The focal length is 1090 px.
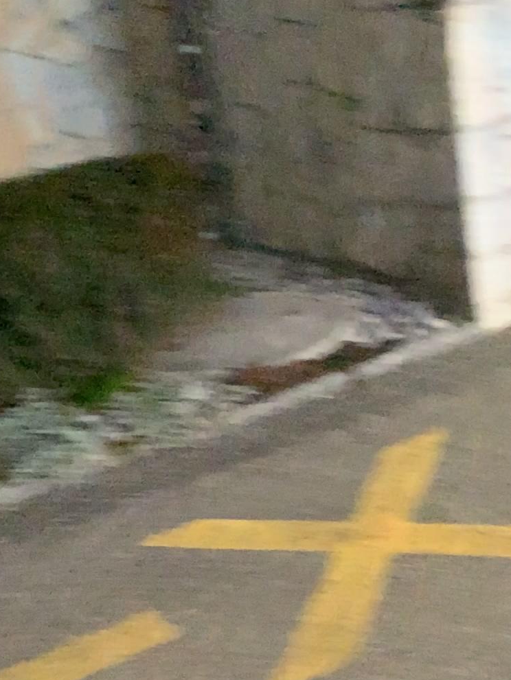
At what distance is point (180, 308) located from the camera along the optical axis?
430 cm

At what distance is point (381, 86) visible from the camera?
402cm

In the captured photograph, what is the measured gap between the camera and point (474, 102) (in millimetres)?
3962

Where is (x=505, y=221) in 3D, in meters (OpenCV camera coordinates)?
(0.93, -0.44, 4.04)

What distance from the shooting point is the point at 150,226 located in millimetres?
4527

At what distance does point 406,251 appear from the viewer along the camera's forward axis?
4277mm

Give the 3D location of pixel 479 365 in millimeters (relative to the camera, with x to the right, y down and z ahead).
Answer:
(771, 86, 3750)

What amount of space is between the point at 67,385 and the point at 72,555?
107 cm

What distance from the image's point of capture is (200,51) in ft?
16.4

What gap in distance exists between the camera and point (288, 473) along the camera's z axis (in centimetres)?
327

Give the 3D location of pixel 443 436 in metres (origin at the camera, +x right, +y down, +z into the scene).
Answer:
(0.56, 0.29, 3.23)

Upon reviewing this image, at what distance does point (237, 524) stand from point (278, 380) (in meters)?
1.13

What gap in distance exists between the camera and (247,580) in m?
2.74

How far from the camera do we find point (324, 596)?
94.6 inches
